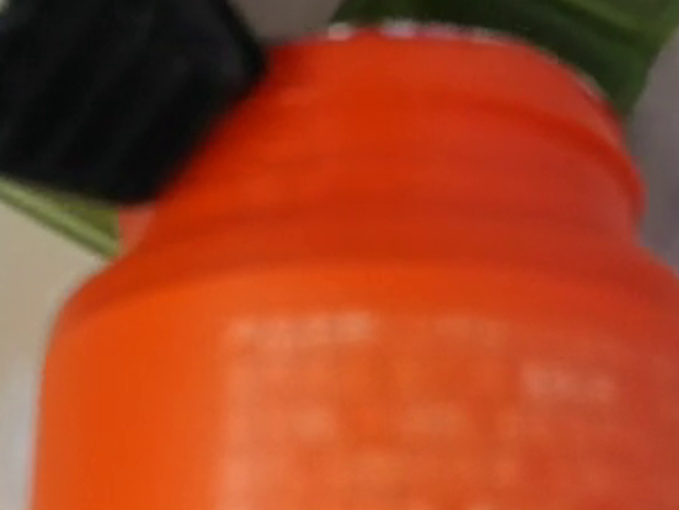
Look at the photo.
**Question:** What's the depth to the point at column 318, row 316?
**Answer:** 63 millimeters

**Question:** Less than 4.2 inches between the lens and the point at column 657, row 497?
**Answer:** yep

